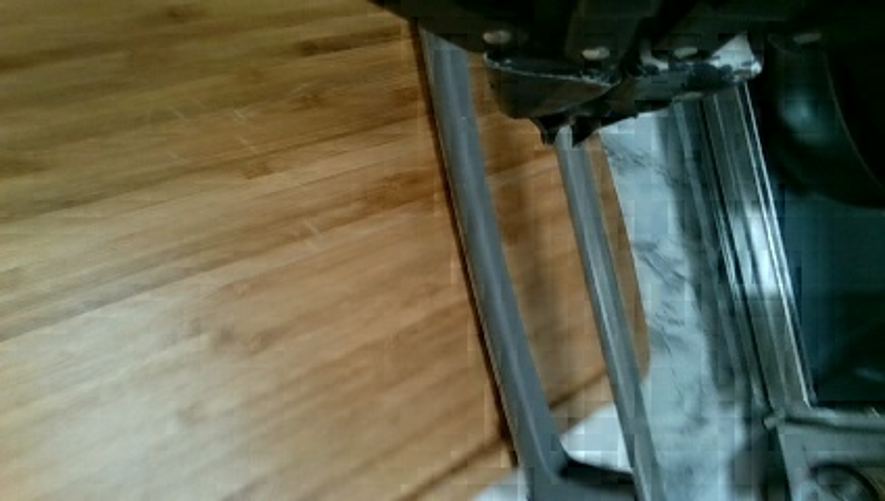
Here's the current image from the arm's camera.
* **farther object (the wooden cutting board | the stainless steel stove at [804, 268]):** the stainless steel stove
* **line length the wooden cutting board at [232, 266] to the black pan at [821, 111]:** 32 cm
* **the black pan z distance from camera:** 36 cm
